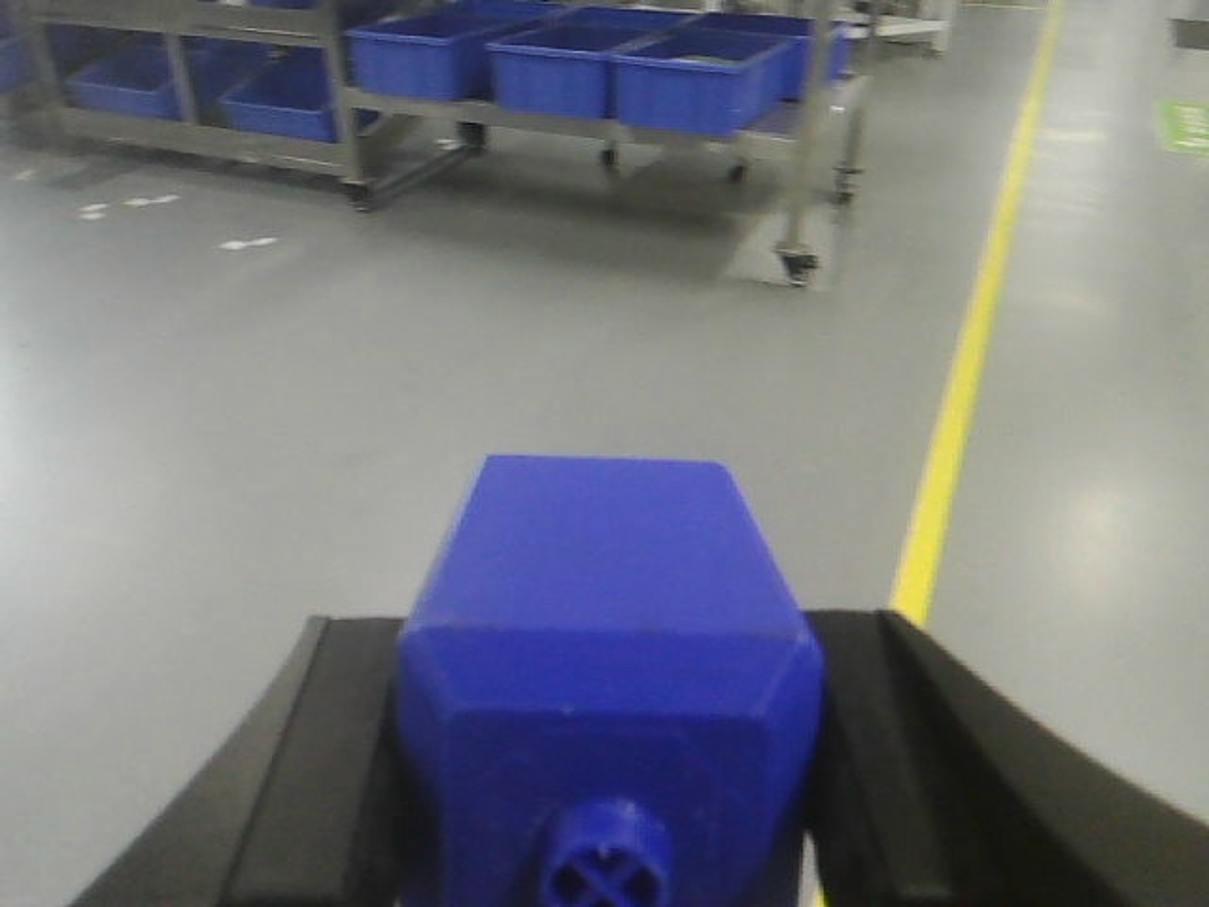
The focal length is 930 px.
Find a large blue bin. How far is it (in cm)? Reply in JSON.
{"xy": [694, 80], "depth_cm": 237.7}
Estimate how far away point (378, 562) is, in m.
1.63
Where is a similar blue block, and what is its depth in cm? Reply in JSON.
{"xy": [611, 660], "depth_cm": 9.2}
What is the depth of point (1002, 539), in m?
1.67
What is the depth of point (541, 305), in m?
2.53
